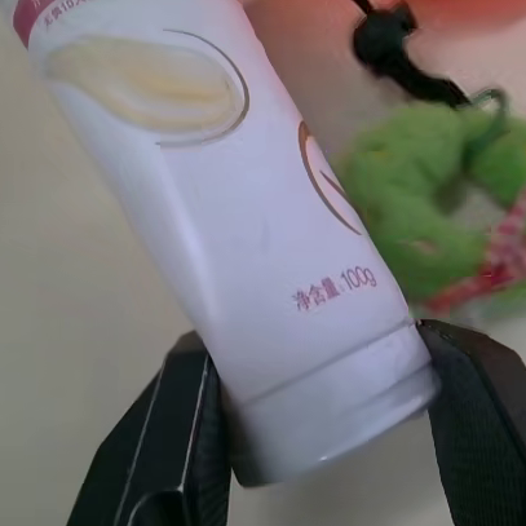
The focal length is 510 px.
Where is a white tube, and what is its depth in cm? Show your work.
Pixel: (162, 78)
Opposite edges: (138, 234), (316, 144)
Size in pixels = sqrt((316 - 138)^2 + (234 - 144)^2) = 199 px
Actual size ≈ 3.7 cm
Depth = focal length * actual size / size in pixels = 510 * 3.7 / 199 = 9.5 cm
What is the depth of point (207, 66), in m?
0.09
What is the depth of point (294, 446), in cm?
7.6
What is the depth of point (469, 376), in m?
0.07
